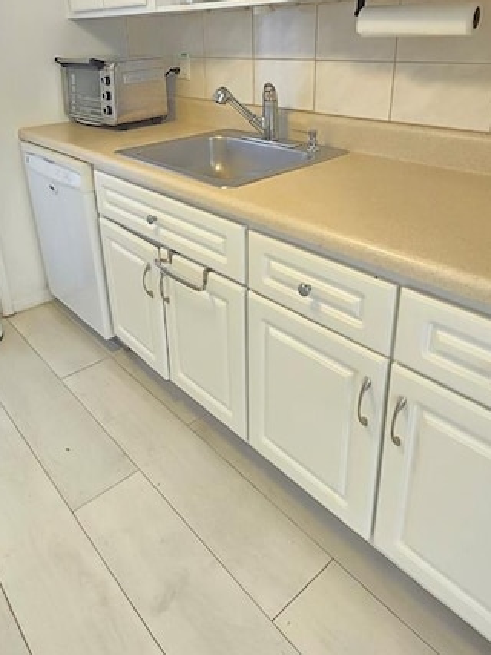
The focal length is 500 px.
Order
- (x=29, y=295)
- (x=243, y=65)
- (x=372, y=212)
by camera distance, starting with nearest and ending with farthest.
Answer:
1. (x=372, y=212)
2. (x=243, y=65)
3. (x=29, y=295)

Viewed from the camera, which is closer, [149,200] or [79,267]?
[149,200]

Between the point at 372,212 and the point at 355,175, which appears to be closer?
the point at 372,212

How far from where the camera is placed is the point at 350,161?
1473 millimetres

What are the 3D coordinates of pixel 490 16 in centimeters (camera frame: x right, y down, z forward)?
(62, -80, 118)

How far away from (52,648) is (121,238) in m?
1.12

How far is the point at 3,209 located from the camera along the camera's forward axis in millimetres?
2175

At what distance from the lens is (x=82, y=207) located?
1.80 m

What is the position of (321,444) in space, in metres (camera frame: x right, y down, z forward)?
(0.18, 0.26, 1.34)

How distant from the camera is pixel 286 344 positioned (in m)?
1.28

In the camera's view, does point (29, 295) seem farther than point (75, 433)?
Yes

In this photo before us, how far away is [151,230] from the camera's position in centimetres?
154

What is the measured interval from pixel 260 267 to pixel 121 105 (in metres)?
1.08

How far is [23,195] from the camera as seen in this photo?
2.21 meters

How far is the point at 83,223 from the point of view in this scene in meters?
1.83

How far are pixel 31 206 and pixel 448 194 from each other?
184 cm

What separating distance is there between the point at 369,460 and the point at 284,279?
45 cm

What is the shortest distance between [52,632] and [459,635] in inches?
37.2

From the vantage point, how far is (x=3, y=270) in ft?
7.55

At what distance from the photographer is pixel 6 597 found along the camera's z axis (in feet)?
4.49

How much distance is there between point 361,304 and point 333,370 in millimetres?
201

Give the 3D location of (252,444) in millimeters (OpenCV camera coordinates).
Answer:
(10, 317, 1574)

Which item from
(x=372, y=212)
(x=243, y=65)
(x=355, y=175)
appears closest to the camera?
(x=372, y=212)
